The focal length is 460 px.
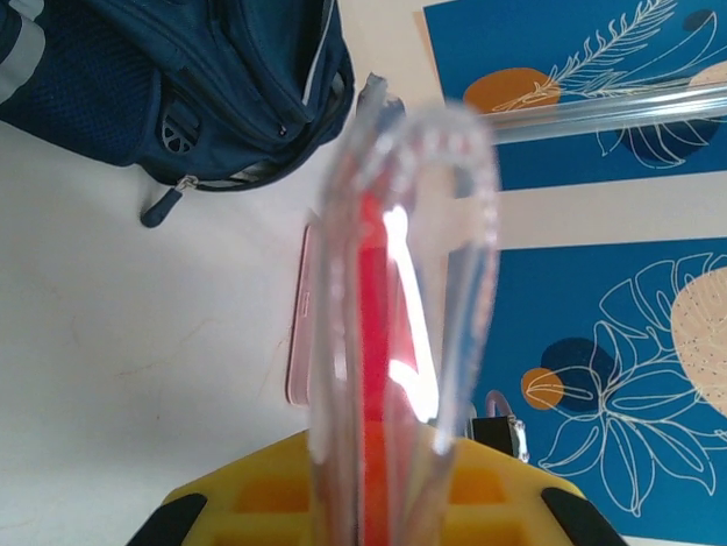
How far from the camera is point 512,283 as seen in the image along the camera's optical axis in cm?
75.4

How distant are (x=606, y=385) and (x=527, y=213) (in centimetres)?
30.3

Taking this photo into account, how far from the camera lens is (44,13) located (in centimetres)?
18.2

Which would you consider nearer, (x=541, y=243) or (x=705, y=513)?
(x=705, y=513)

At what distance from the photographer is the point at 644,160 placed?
0.75 metres

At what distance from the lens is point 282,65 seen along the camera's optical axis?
0.968 feet

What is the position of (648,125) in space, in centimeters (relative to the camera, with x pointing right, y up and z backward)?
(48.5, 25.1, -76.7)

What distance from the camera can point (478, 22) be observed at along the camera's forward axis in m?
0.64

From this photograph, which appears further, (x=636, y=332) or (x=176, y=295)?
(x=636, y=332)

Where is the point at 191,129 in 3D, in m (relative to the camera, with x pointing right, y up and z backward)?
(-0.103, 0.086, -0.274)

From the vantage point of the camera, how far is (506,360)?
718mm

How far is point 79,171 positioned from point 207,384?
0.17m

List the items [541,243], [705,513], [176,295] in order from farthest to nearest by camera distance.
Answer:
[541,243], [705,513], [176,295]

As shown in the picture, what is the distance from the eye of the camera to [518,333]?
726 mm

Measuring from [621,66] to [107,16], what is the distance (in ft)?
2.47

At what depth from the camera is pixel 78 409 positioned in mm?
238

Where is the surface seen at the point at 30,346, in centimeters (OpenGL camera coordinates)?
(-15.8, -3.5, -21.6)

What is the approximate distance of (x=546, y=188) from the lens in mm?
790

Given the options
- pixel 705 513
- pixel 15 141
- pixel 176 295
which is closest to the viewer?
pixel 15 141

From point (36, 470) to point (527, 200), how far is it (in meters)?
0.76

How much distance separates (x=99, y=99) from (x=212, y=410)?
227mm

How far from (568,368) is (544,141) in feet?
1.32

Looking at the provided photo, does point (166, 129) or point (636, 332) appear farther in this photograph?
point (636, 332)
